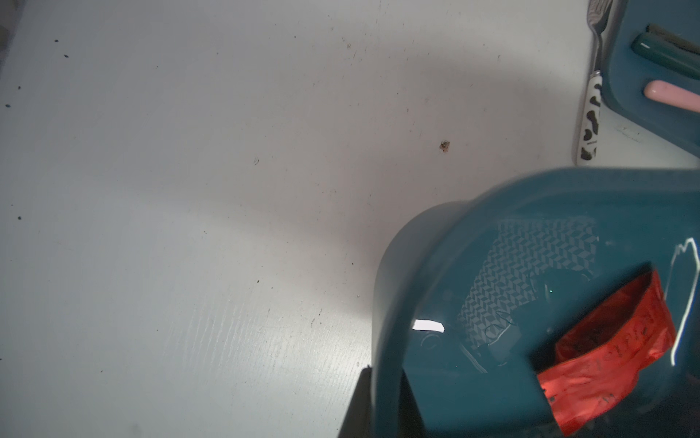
### Estimate depth: the cow-print handle at [591, 113]. Answer in millimeters. Number only.
240

### Depth estimate for the point at [68, 279], please. Answer in millimeters. Number only.
185

### Of the red foil at [613, 349] and the point at [467, 22], which is a longer way from the camera?
point at [467, 22]

### In this picture, how far from the camera is the point at [255, 396]? Answer in millimeters. Number only.
206

